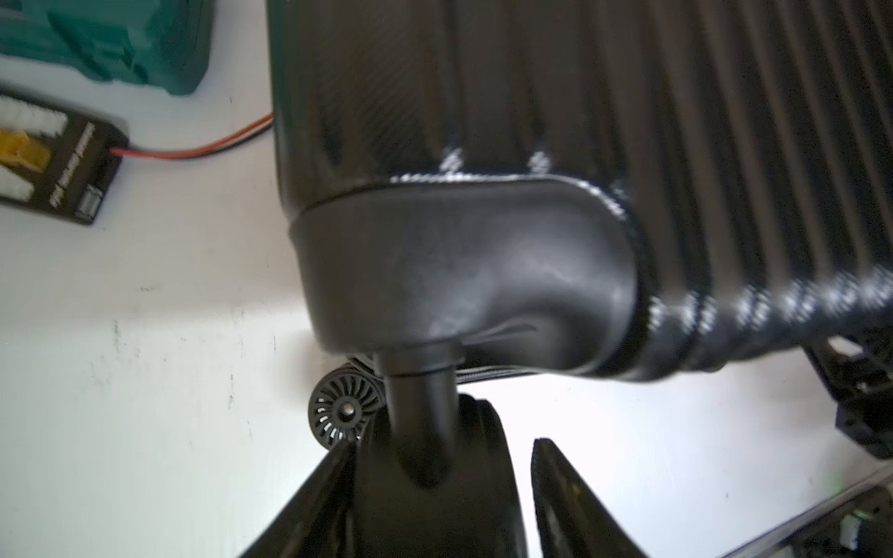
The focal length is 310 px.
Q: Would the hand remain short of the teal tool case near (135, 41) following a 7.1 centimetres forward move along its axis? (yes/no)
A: Yes.
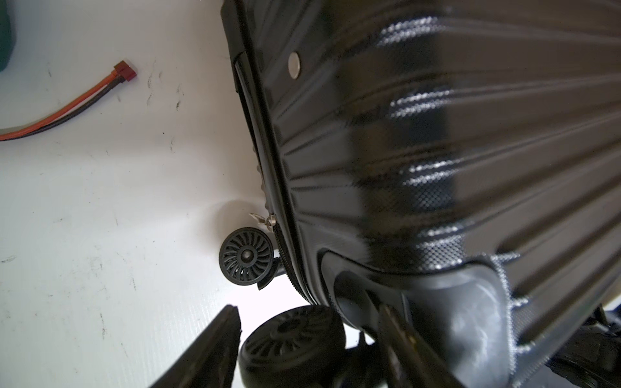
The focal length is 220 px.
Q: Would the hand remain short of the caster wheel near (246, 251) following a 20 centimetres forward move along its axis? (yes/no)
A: No.
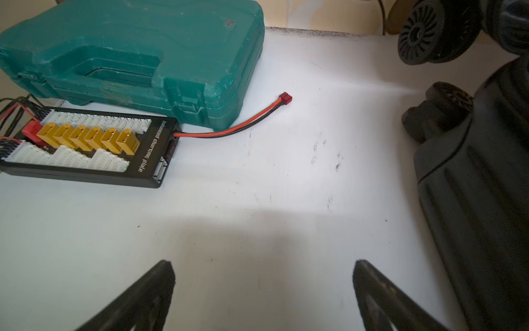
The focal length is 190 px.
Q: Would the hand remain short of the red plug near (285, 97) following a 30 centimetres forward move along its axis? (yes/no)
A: No.
